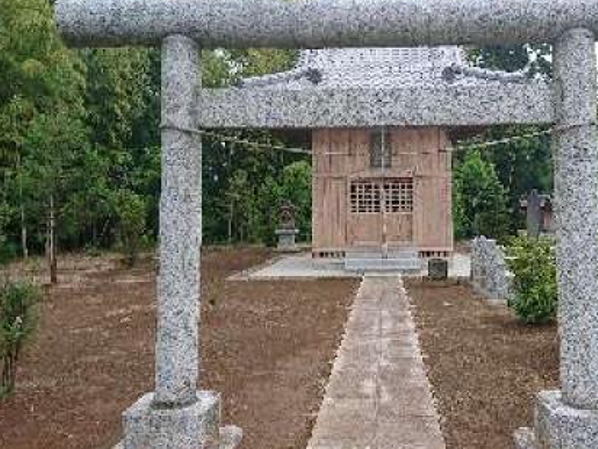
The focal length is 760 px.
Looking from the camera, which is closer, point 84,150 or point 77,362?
point 77,362

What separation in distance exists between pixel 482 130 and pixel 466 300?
30.7 ft

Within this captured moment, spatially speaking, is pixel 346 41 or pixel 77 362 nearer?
pixel 346 41

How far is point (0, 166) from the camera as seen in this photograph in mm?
23672

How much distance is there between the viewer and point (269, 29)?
5.95 m

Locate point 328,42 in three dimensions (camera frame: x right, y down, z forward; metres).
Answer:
(0.24, -1.43, 5.98)

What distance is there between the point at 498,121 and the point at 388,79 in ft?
55.1

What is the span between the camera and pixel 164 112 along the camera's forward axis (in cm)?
597

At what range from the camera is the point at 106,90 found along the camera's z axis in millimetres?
32002

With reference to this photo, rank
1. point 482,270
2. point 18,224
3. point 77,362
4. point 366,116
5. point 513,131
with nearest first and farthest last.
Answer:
point 366,116
point 77,362
point 482,270
point 18,224
point 513,131

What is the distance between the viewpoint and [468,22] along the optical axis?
5.81m

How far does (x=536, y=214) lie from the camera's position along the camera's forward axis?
25118 mm

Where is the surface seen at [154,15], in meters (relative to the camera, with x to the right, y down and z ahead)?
(-1.11, -1.62, 5.98)

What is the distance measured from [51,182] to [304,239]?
1496 centimetres

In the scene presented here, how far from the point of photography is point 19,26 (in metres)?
24.6

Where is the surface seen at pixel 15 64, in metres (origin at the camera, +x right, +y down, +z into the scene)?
(-9.07, -5.13, 25.21)

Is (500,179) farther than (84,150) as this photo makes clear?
Yes

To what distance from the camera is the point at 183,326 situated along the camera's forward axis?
599 centimetres

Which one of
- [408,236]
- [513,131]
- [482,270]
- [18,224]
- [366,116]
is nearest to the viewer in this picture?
[366,116]

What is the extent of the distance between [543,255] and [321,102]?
6100mm

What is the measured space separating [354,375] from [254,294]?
8.23 m

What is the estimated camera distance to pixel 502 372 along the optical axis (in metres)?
8.71

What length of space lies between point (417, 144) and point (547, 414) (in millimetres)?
15891
